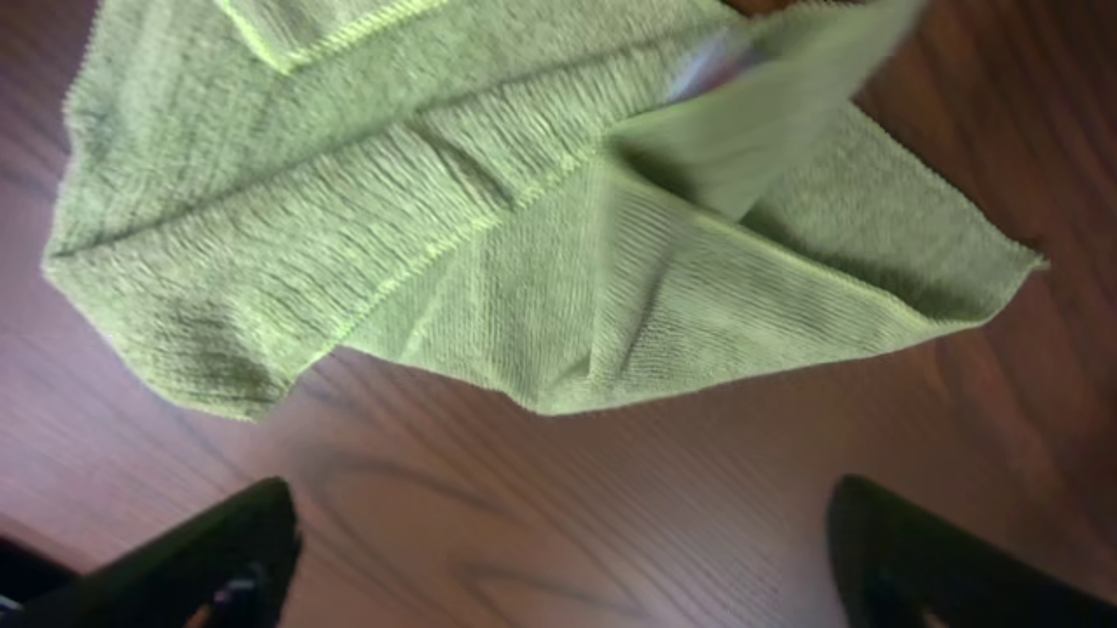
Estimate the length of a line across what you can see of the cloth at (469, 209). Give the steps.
True size: about 32.0 cm
Opposite edges: (56, 209), (976, 209)
Size in the image = 976 - 56 = 920 px
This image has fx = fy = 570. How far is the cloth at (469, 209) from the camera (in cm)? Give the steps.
Depth = focal length * true size / size in the image = 570 * 32.0 / 920 = 19.8 cm
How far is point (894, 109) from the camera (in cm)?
18.1
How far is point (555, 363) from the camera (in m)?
0.22
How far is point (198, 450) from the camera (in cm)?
25.6
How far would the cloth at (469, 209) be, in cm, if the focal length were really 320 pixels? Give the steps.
Depth = focal length * true size / size in the image = 320 * 32.0 / 920 = 11.1 cm
